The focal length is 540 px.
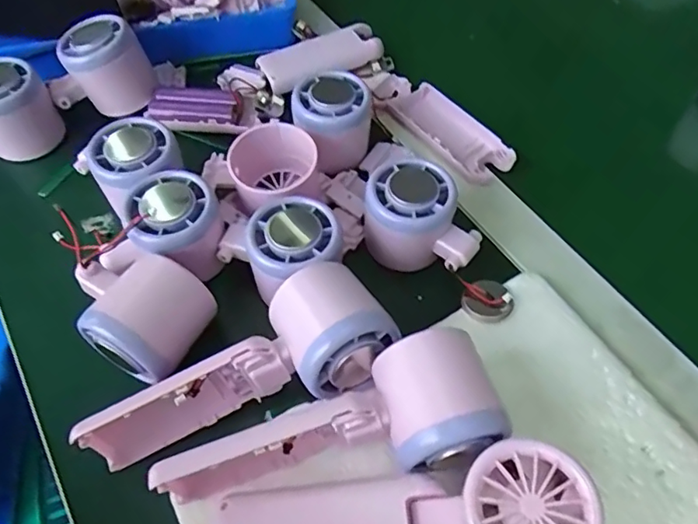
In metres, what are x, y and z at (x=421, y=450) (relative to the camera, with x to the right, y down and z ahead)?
(0.033, 0.085, 0.245)

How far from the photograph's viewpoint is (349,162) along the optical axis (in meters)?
0.398

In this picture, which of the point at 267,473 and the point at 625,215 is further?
the point at 625,215

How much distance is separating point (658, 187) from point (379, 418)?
0.633m

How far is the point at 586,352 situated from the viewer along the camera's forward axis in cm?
31.2

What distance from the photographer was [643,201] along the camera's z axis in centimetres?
72.9

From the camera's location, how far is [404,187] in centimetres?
33.3

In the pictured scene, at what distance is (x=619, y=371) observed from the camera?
12.17 inches

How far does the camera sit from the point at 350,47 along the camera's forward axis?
45.7 cm

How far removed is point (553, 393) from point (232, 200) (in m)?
0.239

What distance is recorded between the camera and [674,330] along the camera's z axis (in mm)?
773

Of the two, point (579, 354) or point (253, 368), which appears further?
point (579, 354)

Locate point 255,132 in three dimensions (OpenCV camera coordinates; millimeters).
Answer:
(-61, -84, 350)

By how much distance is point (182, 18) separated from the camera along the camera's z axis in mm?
433

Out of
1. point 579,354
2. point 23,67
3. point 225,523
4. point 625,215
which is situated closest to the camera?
point 225,523

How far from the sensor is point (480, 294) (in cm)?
32.9

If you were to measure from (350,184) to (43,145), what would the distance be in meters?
0.224

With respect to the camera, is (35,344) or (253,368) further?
(35,344)

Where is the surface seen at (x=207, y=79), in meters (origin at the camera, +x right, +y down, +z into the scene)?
(-0.123, -0.159, 0.471)

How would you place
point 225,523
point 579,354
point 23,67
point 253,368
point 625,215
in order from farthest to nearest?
point 625,215, point 23,67, point 579,354, point 253,368, point 225,523

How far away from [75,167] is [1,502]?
411 mm

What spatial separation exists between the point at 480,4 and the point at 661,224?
384mm

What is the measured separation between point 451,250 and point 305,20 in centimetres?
26.6
